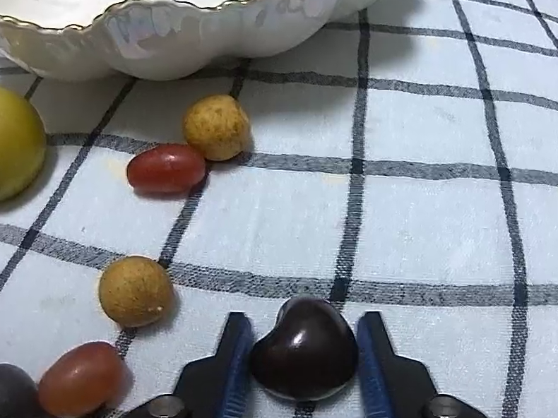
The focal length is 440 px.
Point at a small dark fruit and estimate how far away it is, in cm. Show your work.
Pixel: (306, 356)
Edge pixels: (272, 328), (347, 382)
Size in the image = sqrt((347 - 272)^2 + (382 - 328)^2) = 92 px
Real size ≈ 2.4 cm
Distance from the camera = focal length * real size / size in the image = 440 * 2.4 / 92 = 11.5 cm
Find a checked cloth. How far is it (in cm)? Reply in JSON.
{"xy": [456, 165], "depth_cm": 16.8}
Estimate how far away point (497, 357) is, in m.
0.121
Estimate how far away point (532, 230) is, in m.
0.148
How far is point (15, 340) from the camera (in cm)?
12.3
